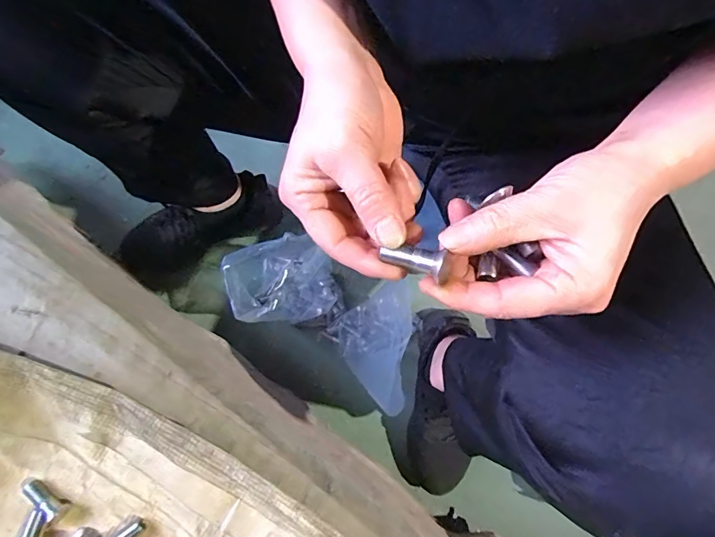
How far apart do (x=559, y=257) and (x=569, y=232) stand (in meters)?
0.013

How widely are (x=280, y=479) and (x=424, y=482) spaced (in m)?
0.328

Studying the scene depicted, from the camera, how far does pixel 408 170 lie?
0.249 m

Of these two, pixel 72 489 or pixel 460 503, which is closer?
pixel 72 489

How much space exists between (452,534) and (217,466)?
40.4 cm

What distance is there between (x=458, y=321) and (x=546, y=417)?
293mm

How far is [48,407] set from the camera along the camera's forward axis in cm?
32.0

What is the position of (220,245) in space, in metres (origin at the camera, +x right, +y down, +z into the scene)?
(-0.215, -0.036, 0.679)

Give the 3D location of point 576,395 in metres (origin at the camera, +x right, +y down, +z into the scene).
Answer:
(0.131, 0.076, 0.259)

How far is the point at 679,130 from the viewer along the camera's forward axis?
8.13 inches

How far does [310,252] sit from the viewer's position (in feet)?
2.128

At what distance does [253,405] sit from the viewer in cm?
43.6

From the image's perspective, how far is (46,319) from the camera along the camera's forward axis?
36.9 cm

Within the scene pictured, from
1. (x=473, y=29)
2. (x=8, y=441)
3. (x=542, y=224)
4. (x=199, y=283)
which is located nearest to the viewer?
(x=542, y=224)

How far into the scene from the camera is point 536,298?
20.4 centimetres

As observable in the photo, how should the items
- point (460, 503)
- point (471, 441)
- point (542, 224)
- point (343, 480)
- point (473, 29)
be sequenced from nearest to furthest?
point (542, 224)
point (473, 29)
point (343, 480)
point (471, 441)
point (460, 503)

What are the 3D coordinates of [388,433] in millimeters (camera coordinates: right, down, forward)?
(46, 244, 642)

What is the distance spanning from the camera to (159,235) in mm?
634

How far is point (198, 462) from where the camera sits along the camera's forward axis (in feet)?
1.062

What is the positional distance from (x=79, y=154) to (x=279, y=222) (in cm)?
37.4

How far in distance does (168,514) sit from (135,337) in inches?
5.79

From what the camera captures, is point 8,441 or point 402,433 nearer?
point 8,441

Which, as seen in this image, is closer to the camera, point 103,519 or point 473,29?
point 473,29
